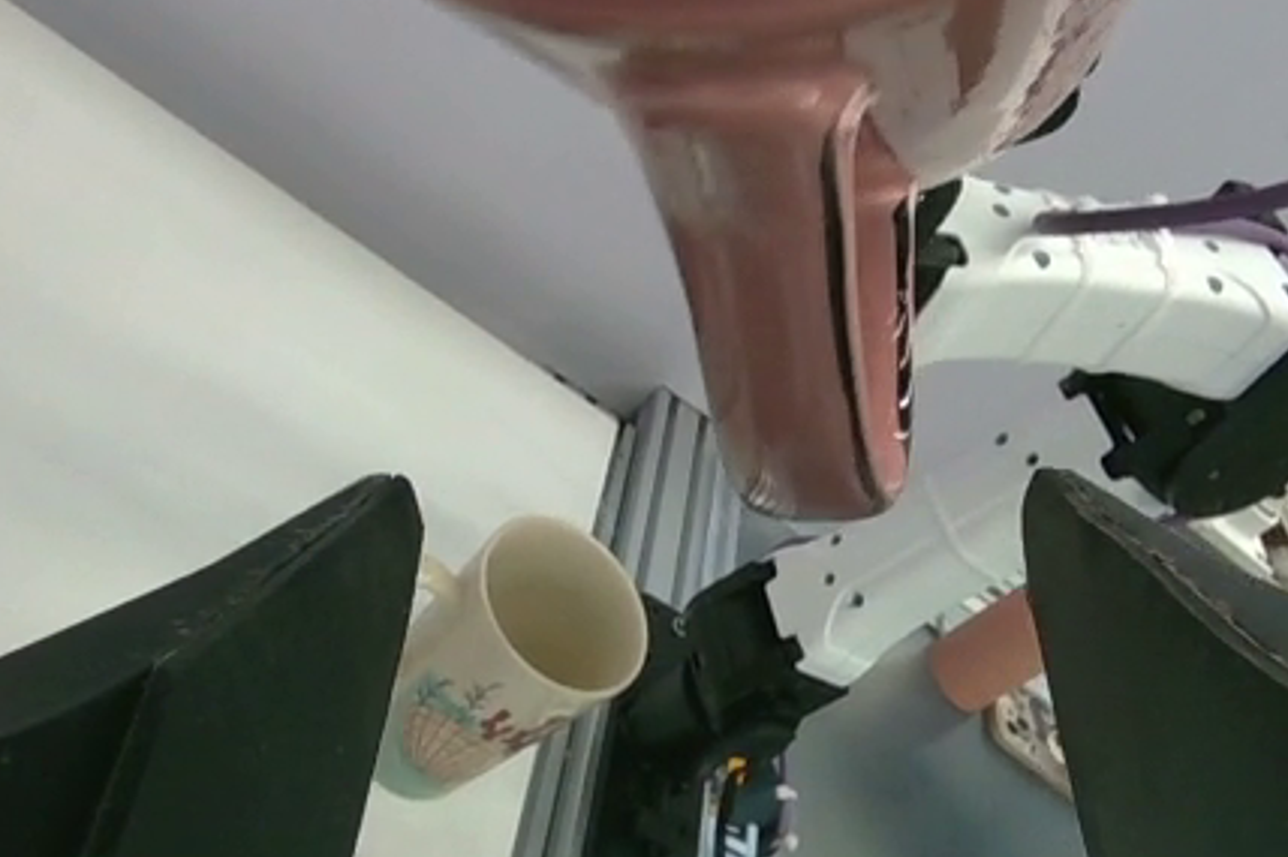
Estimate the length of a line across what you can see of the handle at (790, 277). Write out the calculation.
Actual span ~ 2.1 cm
Endpoints: (690, 307), (909, 242)
Span in the image = sqrt((909 - 690)**2 + (307 - 242)**2) = 228 px
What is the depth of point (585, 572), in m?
0.57
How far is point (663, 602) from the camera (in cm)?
78.4
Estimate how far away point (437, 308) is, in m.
0.83
